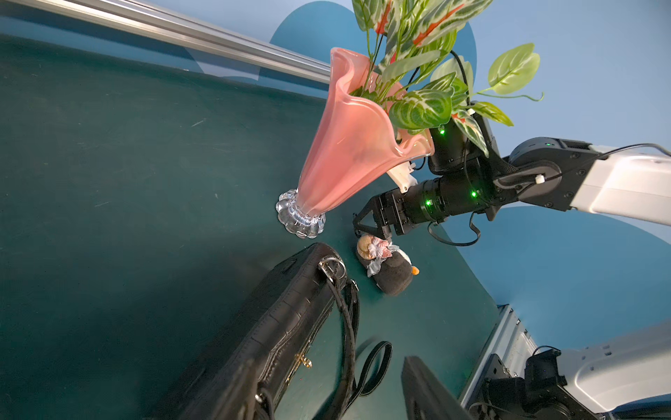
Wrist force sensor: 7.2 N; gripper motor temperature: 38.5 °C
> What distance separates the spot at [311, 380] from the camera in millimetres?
286
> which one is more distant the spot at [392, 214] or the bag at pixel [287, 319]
spot at [392, 214]
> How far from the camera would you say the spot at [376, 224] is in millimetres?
373
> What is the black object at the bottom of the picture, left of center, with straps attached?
A black handbag
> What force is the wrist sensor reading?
7.2 N
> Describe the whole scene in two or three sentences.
A dark green tabletop is seen at a tilt, with a pink ruffled vase of leafy plants, a black handbag and a small plush toy on it. A black and white robot arm reaches in from the right, near the toy, and part of another arm shows at the lower right. The background is a wall in shades of blue.
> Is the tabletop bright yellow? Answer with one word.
No
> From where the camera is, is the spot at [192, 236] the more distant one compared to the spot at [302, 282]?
Yes.
